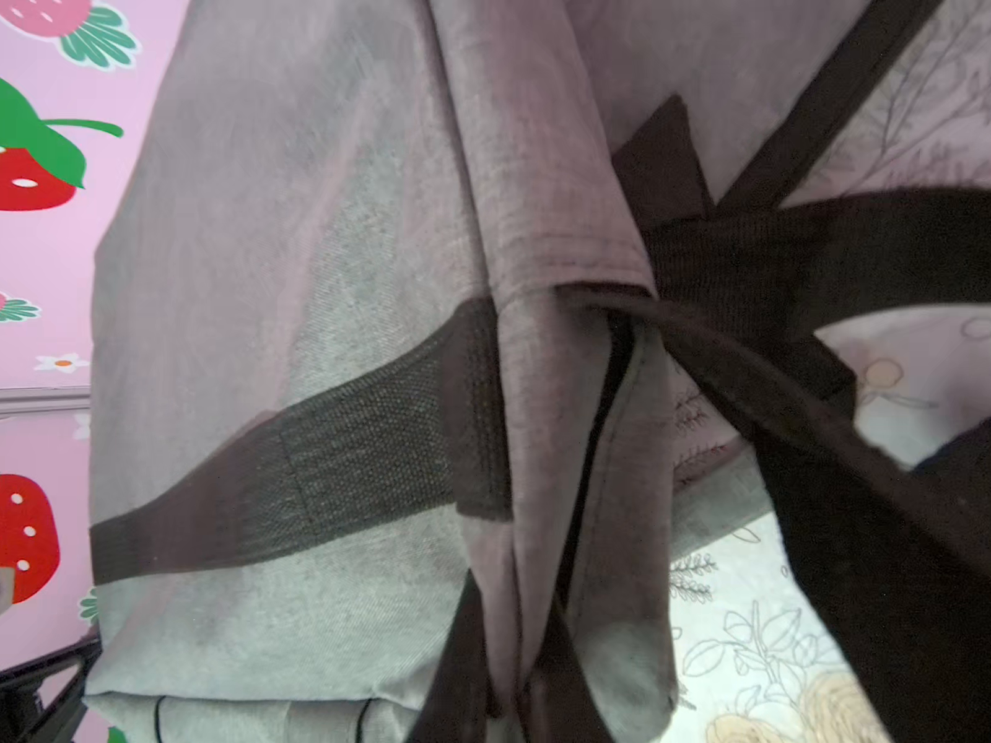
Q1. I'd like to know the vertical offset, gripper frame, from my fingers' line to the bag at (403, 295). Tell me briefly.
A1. Nudge it 5.6 cm up.

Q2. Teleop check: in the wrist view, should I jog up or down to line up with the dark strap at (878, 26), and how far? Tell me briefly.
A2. Shift 11.3 cm up to line up.

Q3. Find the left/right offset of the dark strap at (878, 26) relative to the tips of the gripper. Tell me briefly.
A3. That's 9.6 cm right.

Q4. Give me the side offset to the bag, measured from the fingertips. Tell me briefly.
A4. For the bag: 2.7 cm left.

